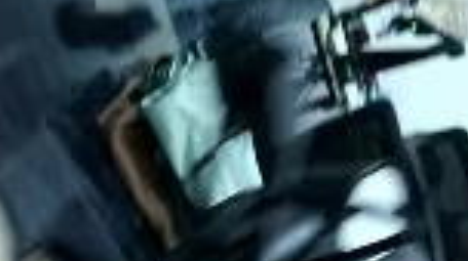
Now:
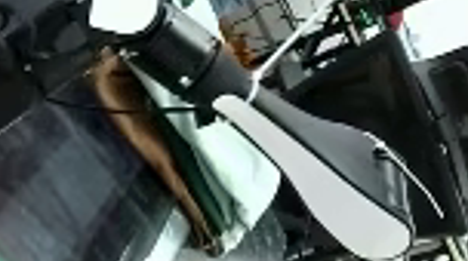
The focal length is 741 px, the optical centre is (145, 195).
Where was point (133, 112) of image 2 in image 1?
[142, 166]
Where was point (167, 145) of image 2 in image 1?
[171, 205]
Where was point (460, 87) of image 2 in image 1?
[446, 167]
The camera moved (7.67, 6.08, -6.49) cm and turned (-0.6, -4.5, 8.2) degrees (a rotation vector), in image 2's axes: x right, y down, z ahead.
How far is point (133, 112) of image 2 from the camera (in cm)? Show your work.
Match in image 1: (142, 166)
Lens distortion: small
Without the rotation = (142, 166) rotated by (0.6, 4.5, -8.2) degrees = (195, 155)
Parallax in x = 195 - 133 = 62 px
Pixels from centre = 195 - 145 = 50 px
Depth = (focal length · move right - pixels from centre · move ahead) / parallax = (741 · 7.67 - 50 · (-6.49)) / 62 = (5683.47 - (-324.5)) / 62 = 6007.97 / 62 = 96.9 cm
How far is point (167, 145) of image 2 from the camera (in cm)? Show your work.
Match in image 1: (171, 205)
Lens distortion: small
Without the rotation = (171, 205) rotated by (0.6, 4.5, -8.2) degrees = (230, 189)
Parallax in x = 230 - 167 = 63 px
Pixels from centre = 230 - 145 = 85 px
Depth = (focal length · move right - pixels from centre · move ahead) / parallax = (741 · 7.67 - 85 · (-6.49)) / 63 = (5683.47 - (-551.65)) / 63 = 6235.12 / 63 = 99.0 cm
